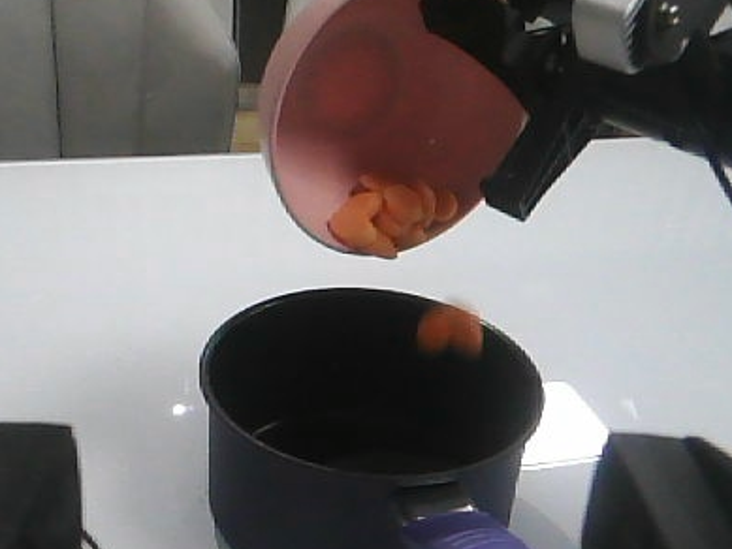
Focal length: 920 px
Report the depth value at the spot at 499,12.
About 39.2 centimeters.
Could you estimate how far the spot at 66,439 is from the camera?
It's 9.5 centimeters away.
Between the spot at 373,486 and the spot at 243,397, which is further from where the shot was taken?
The spot at 243,397 lies farther out.
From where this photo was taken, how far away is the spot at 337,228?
Roughly 42.5 centimeters from the viewpoint.
